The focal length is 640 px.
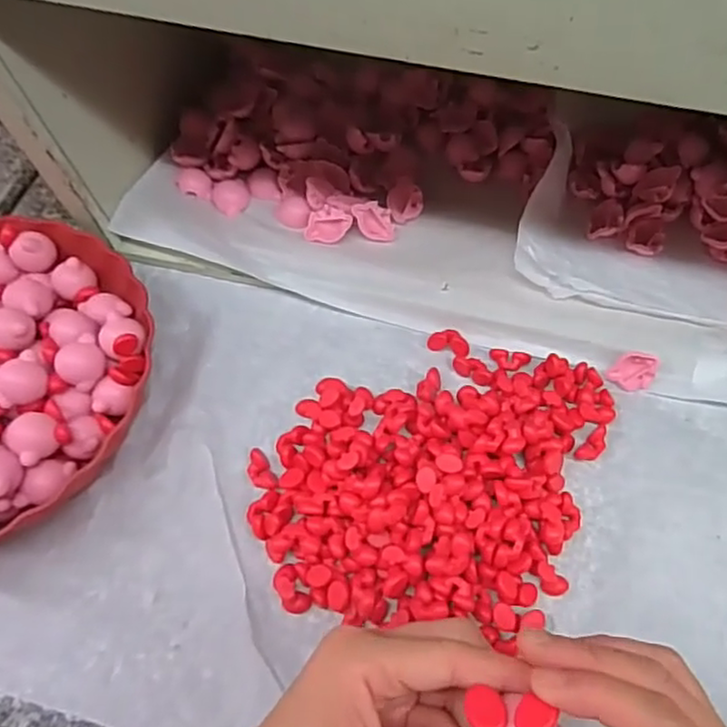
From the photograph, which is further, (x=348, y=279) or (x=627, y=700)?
(x=348, y=279)

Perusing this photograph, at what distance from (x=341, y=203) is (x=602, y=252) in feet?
0.70

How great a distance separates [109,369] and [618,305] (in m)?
0.36

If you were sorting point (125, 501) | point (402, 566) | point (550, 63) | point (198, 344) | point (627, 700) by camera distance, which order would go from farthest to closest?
point (198, 344)
point (125, 501)
point (402, 566)
point (550, 63)
point (627, 700)

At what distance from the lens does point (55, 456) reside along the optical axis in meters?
0.45

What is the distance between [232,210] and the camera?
547 mm

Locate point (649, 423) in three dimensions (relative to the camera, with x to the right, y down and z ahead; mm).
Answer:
(209, 44, 437)

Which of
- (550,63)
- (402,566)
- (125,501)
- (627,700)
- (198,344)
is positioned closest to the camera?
(627,700)

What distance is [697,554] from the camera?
39.3 cm

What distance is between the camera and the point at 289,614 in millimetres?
410

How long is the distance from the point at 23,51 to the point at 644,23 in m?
0.36

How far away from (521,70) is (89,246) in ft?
1.16

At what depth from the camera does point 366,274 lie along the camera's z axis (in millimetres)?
514

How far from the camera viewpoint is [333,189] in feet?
1.75

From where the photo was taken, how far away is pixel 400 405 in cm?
45.6

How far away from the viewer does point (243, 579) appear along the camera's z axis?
420 mm

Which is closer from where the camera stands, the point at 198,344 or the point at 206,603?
the point at 206,603

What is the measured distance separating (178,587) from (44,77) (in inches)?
12.97

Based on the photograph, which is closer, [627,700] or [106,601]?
[627,700]

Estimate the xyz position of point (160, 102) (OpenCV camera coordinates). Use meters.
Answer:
(-0.155, -0.207, 0.548)

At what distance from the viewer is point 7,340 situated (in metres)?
0.46

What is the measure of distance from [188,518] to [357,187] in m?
0.28

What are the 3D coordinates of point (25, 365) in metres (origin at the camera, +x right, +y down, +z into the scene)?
(-0.210, 0.002, 0.451)
